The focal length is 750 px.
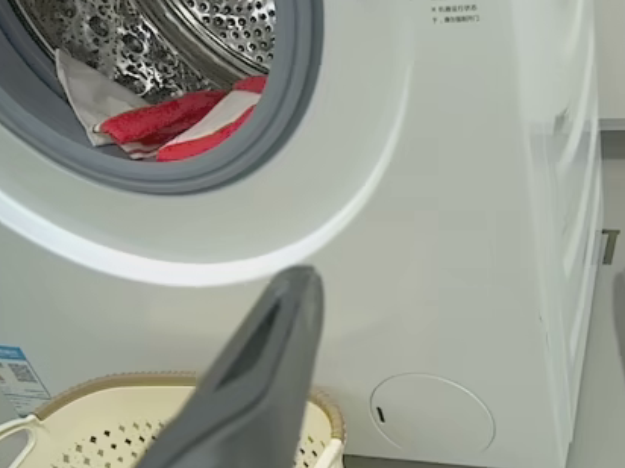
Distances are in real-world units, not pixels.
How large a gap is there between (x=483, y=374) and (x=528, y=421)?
6.2cm

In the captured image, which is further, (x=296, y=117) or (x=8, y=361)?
(x=8, y=361)

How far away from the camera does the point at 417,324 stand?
57.6 cm

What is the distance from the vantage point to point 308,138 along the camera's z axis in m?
0.54

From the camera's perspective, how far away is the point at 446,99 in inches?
18.36

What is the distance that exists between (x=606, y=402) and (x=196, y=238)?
427 millimetres

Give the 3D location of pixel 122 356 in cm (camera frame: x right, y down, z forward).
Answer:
(-17.2, 11.2, 72.1)

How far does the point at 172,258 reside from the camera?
651 millimetres

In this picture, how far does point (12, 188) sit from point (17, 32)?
4.99 inches

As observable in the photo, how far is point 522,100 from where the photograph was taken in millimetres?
450

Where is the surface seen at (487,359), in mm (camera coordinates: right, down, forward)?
(136, 97, 572)

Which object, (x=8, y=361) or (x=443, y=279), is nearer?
(x=443, y=279)

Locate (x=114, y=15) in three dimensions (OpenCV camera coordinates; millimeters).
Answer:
(-172, -195, 718)

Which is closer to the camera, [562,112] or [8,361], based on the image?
[562,112]

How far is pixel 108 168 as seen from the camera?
62.9cm

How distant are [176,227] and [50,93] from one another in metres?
0.15

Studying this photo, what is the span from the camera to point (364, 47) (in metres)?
0.49

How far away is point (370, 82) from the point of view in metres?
0.50

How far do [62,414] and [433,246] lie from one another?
14.14 inches

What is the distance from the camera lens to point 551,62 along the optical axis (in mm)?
516
